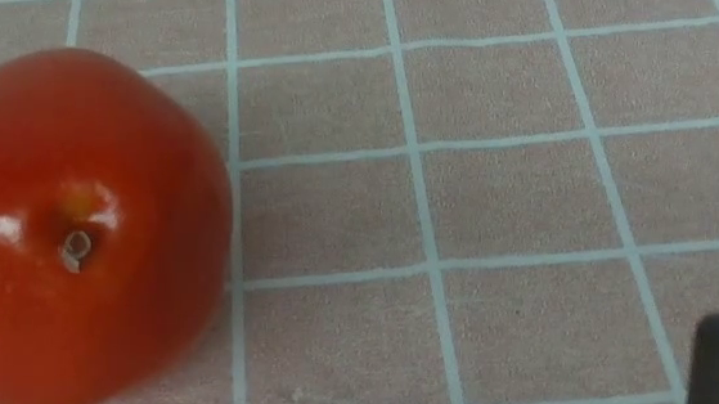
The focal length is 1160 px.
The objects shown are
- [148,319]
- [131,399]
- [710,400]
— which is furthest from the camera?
[131,399]

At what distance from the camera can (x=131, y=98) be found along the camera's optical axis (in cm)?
23.7

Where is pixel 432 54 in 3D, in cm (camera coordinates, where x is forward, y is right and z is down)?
(34.0, 2.1, -4.3)

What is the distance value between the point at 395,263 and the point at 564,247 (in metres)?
0.042

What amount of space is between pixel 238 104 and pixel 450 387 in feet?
0.351

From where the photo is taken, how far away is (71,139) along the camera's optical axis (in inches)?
8.81

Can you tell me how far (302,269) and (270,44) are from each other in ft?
0.277

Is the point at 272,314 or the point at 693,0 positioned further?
the point at 693,0

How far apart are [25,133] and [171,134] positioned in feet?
0.097

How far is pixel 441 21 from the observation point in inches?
13.74

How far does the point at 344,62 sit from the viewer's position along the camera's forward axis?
13.32 inches

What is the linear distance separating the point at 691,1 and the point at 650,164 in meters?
0.068

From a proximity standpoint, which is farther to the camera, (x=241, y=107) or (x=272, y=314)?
(x=241, y=107)

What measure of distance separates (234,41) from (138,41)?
0.097 ft

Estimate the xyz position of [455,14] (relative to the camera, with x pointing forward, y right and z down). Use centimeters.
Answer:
(35.0, 2.9, -5.7)

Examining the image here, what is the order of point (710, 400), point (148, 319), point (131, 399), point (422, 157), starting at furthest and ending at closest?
point (422, 157)
point (131, 399)
point (148, 319)
point (710, 400)

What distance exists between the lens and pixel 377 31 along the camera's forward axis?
1.139 feet

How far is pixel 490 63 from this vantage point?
0.336 m

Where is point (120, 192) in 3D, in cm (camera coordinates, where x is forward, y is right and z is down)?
(22.1, -4.6, -0.2)

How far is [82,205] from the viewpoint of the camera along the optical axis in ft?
0.718

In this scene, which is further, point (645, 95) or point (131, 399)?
point (645, 95)

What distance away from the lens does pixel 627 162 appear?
310 mm

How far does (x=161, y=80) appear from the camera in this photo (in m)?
0.336
